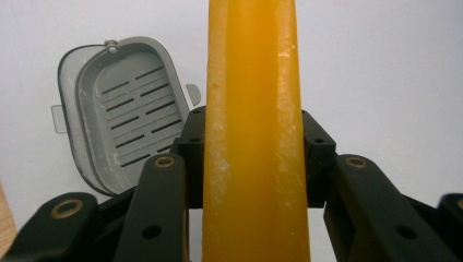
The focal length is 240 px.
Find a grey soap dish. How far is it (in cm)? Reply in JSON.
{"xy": [128, 102], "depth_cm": 19.4}
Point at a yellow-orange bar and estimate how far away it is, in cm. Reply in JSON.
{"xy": [254, 218], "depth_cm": 7.1}
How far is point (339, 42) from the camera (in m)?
0.28
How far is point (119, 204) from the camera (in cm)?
7.1
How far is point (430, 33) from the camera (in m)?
0.30
